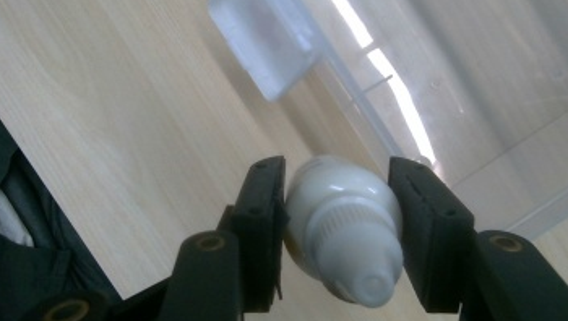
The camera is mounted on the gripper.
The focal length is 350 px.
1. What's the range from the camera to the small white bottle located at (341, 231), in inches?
2.9
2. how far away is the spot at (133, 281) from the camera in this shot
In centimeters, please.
27.2
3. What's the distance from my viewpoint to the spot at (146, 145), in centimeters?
26.6
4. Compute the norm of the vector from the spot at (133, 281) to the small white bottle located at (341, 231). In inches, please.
9.7
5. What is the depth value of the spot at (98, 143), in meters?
0.267
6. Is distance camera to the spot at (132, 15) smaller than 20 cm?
nope
